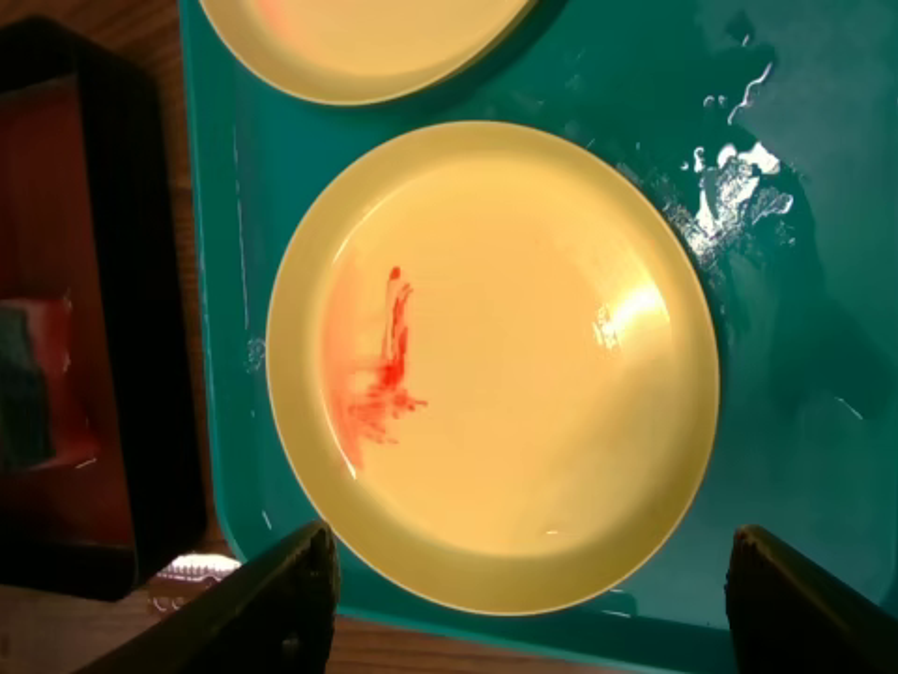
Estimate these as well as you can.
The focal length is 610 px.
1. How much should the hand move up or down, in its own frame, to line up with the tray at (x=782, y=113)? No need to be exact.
It's 5 cm up.
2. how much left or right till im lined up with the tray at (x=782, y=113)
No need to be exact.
8 cm right.
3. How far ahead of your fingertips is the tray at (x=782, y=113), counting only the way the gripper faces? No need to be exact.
Approx. 14 cm.
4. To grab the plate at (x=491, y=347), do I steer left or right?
Left, I think.
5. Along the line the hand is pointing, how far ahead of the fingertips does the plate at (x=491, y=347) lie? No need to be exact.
The plate at (x=491, y=347): 15 cm.
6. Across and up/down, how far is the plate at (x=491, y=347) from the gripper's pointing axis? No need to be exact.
Go 2 cm left and 3 cm down.
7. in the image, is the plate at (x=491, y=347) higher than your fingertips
Yes.
